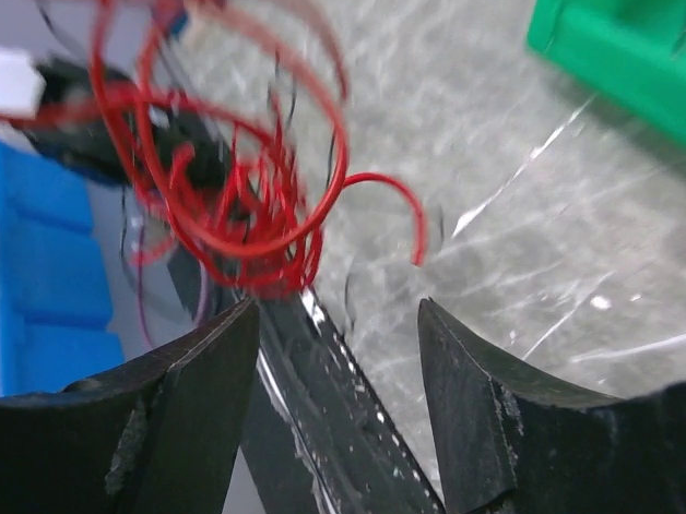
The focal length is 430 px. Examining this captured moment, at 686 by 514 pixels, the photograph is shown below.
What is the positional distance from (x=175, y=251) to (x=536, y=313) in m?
0.349

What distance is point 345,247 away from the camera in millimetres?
314

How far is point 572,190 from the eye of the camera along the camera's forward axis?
0.751 ft

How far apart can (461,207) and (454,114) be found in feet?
0.222

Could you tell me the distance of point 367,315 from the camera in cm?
29.0

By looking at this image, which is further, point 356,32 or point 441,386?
point 356,32

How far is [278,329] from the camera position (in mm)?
334

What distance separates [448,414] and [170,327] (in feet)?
1.203

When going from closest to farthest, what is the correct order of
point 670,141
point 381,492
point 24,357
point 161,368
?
point 161,368, point 670,141, point 381,492, point 24,357

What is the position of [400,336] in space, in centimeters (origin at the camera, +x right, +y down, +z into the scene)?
(3.6, 5.0, 27.1)

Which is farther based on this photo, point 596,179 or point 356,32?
point 356,32

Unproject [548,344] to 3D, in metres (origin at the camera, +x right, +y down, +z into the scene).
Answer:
(0.107, 0.045, 0.219)

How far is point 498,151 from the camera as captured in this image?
26.0 centimetres

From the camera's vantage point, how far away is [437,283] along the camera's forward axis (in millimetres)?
265

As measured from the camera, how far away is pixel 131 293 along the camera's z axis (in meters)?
0.471

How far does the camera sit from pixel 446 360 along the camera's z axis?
0.337 ft

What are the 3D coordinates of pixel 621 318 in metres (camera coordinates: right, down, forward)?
(0.134, 0.030, 0.202)

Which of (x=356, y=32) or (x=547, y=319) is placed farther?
(x=356, y=32)

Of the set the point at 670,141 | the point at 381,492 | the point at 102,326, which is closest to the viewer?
the point at 670,141

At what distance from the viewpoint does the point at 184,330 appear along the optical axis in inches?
15.78

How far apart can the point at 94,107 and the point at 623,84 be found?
0.348 metres

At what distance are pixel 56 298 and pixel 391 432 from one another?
372mm
